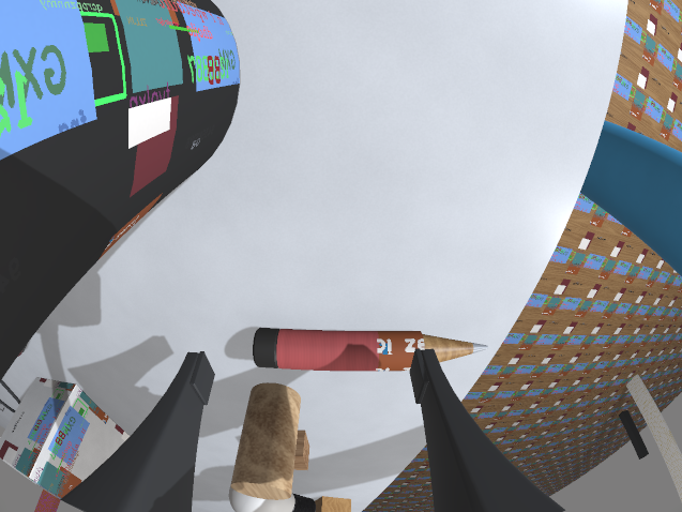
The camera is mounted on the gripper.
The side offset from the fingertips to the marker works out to 16 mm to the right.
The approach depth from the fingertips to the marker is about 16 mm.
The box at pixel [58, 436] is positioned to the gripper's left.
